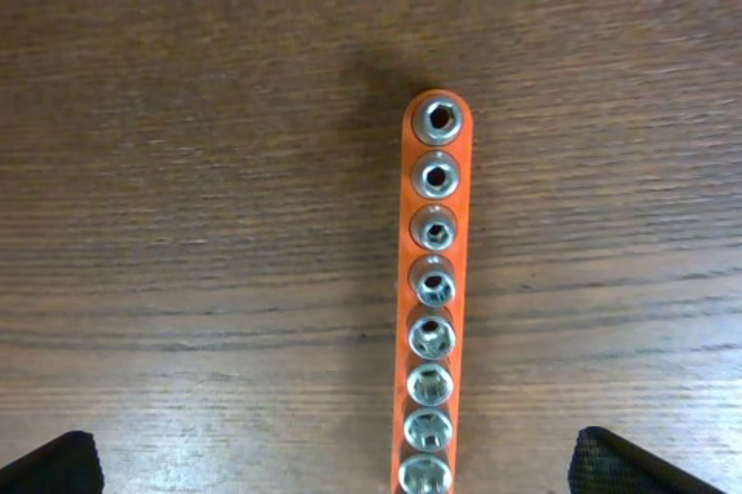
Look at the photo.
Question: How far to the left or right of where the gripper is pointing is the orange socket rail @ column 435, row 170 (inches)?
Answer: 0.9 to the right

Question: Is moving up or moving down in the wrist cam view what aims the gripper at the orange socket rail?
Answer: up

Question: How much does the wrist need to advance for the fingertips to be even with the orange socket rail (inches)? Digits only.
Answer: 1.8

